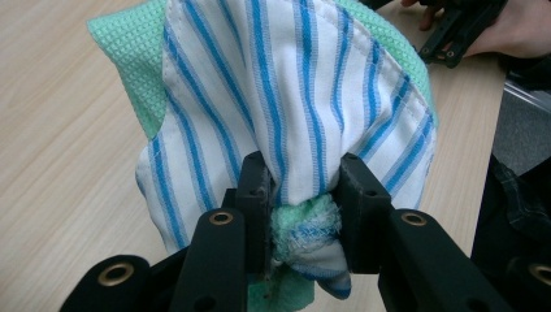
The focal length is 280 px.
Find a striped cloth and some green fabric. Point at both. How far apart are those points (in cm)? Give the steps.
Striped cloth: pixel (287, 87), depth ≈ 8.6 cm
Green fabric: pixel (126, 31), depth ≈ 9.9 cm
Gap across the image ≈ 6.1 cm
Depth gap = 9.9 - 8.6 = 1.3 cm
Distance = √(gap across the image² + depth gap²) = √(6.1² + 1.3²) = 6.2 cm
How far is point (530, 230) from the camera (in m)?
0.343
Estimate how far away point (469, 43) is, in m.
0.267
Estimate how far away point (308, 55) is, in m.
0.088
